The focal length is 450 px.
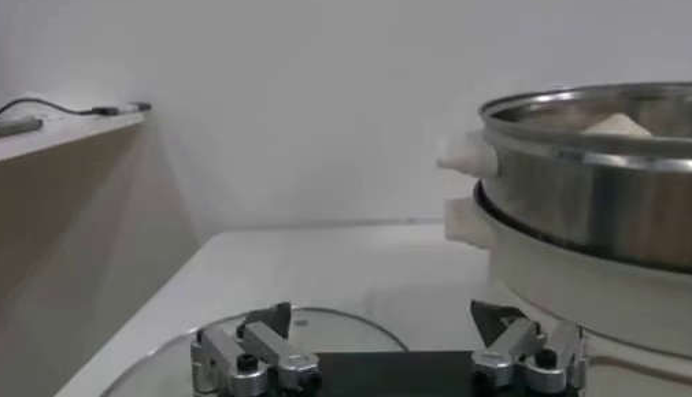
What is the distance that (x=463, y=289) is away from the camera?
52.9cm

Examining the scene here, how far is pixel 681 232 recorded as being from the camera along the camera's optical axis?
0.231 meters

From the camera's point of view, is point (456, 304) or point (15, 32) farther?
point (15, 32)

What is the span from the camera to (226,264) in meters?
0.648

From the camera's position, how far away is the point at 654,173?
9.05 inches

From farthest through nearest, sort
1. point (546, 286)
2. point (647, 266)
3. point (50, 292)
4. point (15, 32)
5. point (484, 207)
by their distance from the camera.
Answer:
1. point (50, 292)
2. point (15, 32)
3. point (484, 207)
4. point (546, 286)
5. point (647, 266)

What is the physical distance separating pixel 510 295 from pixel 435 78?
1.341 feet

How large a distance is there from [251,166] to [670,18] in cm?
64.3

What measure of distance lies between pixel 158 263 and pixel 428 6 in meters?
0.626

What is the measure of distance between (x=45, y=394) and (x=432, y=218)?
0.885 metres

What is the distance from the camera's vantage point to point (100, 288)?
84.6cm

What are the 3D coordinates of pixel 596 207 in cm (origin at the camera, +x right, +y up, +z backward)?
(14.6, -0.5, -25.7)

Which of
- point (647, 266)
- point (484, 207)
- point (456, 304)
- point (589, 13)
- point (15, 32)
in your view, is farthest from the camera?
point (15, 32)

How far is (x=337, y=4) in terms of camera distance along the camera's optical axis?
2.141 ft

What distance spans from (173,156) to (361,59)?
0.348m

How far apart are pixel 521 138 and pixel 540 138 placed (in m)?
0.020

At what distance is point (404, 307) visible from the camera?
50.5 cm

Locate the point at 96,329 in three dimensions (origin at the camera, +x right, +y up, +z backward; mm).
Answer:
(-483, -253, -877)

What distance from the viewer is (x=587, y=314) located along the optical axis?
284 mm

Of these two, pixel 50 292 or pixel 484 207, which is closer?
pixel 484 207

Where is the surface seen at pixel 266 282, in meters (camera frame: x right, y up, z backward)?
(-0.103, -0.109, -0.587)

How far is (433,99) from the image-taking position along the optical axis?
67.9cm

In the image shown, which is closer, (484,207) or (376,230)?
(484,207)
